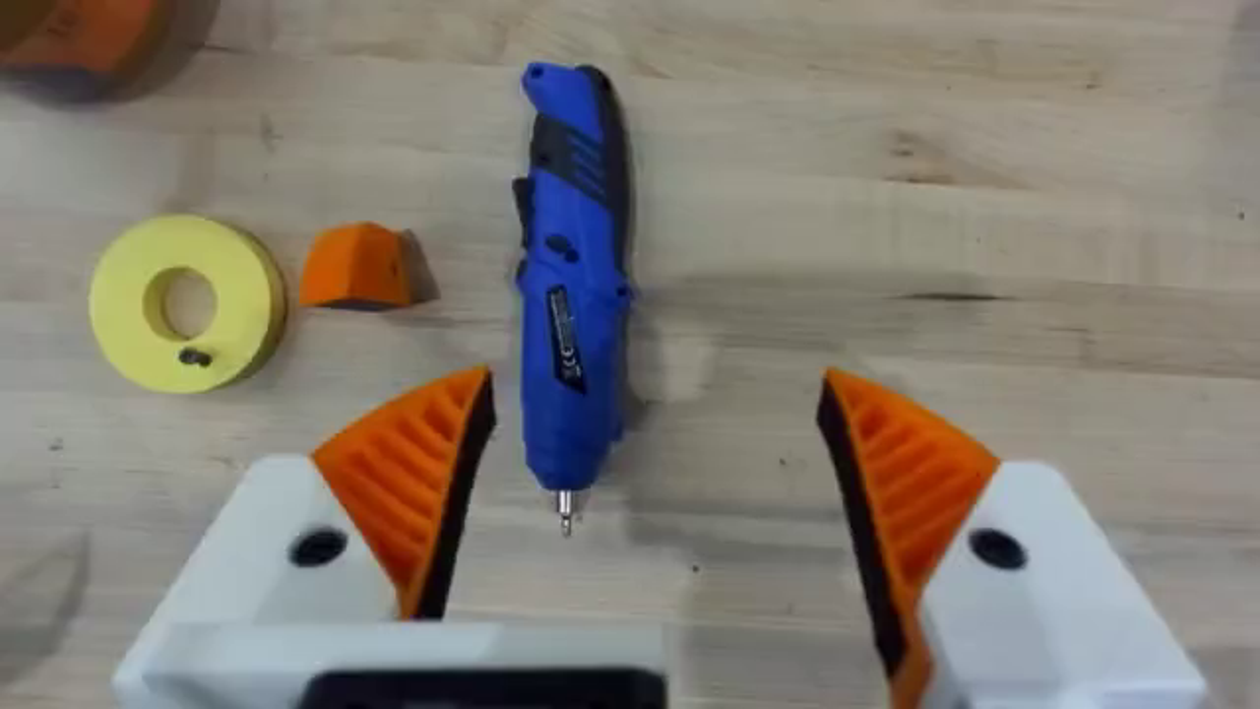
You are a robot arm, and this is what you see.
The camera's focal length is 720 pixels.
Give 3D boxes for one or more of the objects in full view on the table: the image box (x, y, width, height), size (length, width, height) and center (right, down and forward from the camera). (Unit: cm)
- small orange plastic block: [299, 223, 114, 88], [4.0, 2.7, 8.7], [-12.1, -3.9, 33.2] cm
- blue electric screwdriver: [514, 63, 118, 473], [22.1, 5.3, 4.3], [-2.8, -2.6, 35.4] cm
- yellow ring: [89, 215, 196, 179], [9.4, 8.6, 2.2], [-22.1, -2.5, 36.5] cm

